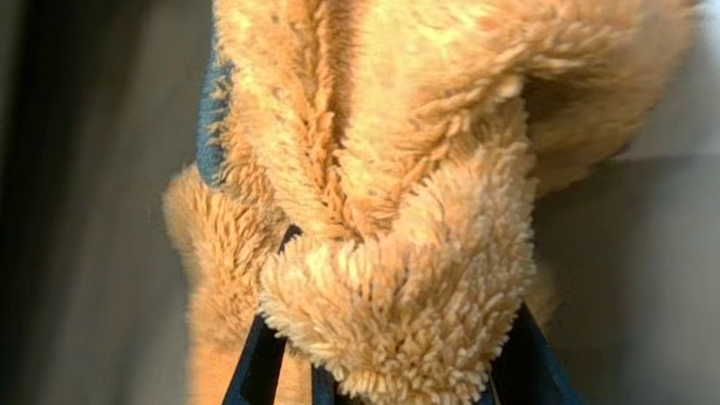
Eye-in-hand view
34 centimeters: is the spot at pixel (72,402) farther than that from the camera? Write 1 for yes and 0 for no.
0

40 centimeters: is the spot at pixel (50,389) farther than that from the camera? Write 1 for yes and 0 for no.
0

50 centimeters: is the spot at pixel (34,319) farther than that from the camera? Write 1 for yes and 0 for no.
0

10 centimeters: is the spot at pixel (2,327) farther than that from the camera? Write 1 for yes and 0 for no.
1

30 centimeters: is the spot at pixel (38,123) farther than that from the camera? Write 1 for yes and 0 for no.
0

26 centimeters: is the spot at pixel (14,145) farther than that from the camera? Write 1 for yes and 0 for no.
0

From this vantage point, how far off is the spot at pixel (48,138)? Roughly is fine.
19 centimeters.

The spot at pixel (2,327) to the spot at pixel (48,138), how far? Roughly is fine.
7 centimeters.

